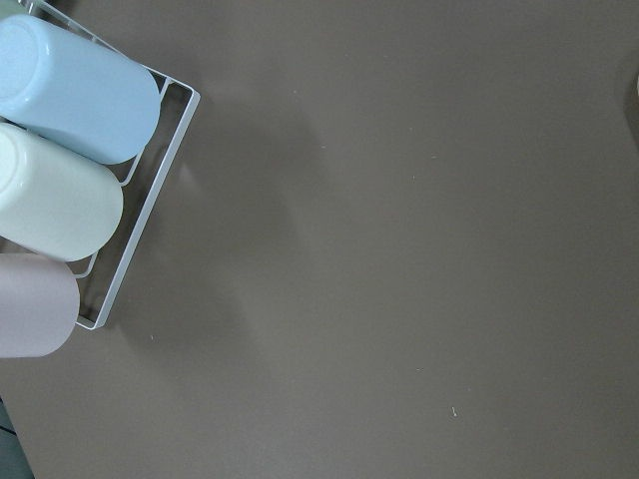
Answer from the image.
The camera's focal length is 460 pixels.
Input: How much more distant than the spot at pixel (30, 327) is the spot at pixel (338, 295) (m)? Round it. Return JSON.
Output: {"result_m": 0.09}
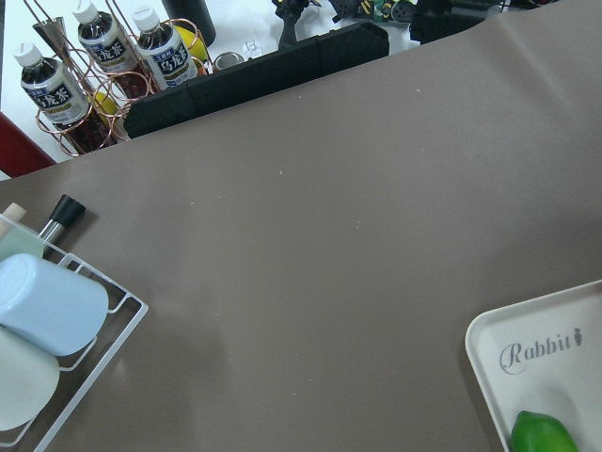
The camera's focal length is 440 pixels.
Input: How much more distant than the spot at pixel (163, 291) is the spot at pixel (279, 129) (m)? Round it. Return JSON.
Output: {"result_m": 0.08}
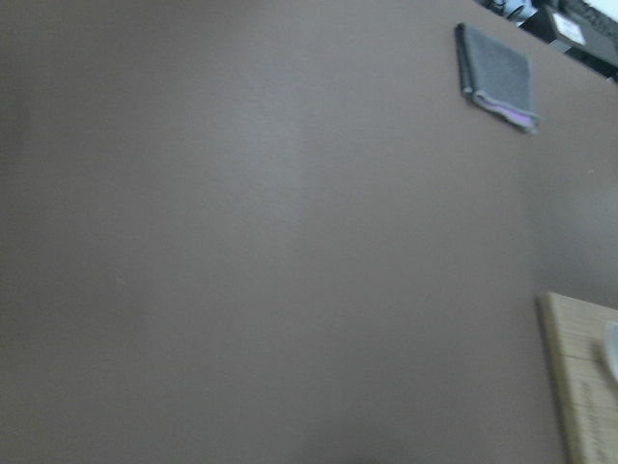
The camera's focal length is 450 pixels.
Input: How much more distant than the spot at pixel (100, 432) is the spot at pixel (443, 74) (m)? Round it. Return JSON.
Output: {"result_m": 0.29}
